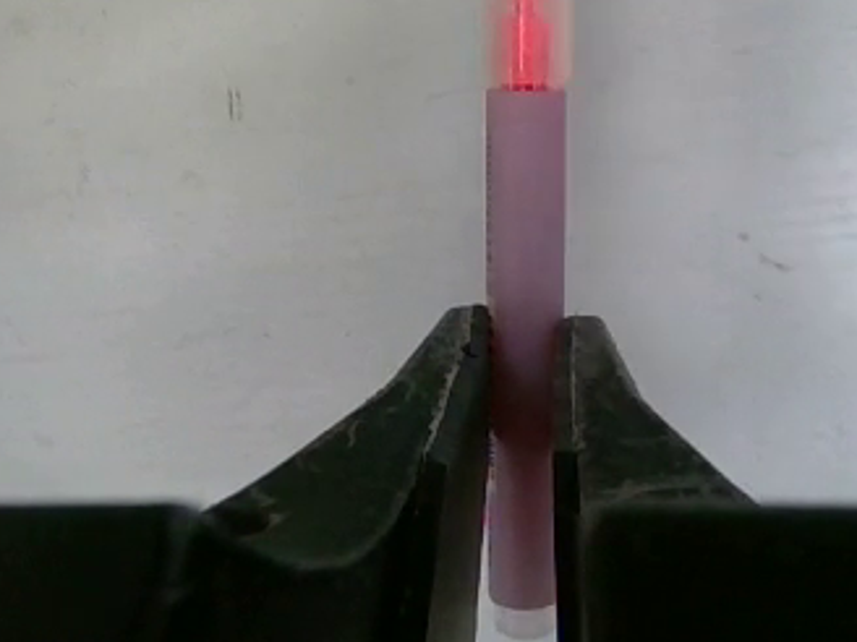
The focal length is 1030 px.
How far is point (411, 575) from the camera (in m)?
0.063
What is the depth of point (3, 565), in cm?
3.3
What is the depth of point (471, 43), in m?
0.194
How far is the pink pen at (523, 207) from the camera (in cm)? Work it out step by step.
Real size ≈ 1.1 cm
Edges: (487, 207), (563, 209)
Size in the image = √((563 - 487)² + (209 - 207)²) = 76 px
Distance = focal length · real size / size in the image = 1030 · 1.1 / 76 = 14.9 cm
